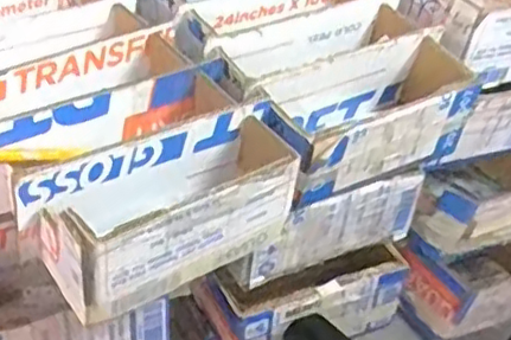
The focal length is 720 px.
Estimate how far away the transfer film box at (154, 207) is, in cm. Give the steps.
Opposite edges: (49, 273), (301, 161)
Real size: about 17.7 cm
Size in the image = sqrt((301 - 49)^2 + (273 - 161)^2) = 276 px
Distance = focal length * real size / size in the image = 720 * 17.7 / 276 = 46.2 cm
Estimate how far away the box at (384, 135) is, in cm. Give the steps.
Opposite edges: (283, 138), (471, 71)
Real size: about 15.3 cm
Size in the image = sqrt((471 - 283)^2 + (138 - 71)^2) = 200 px
Distance = focal length * real size / size in the image = 720 * 15.3 / 200 = 55.1 cm
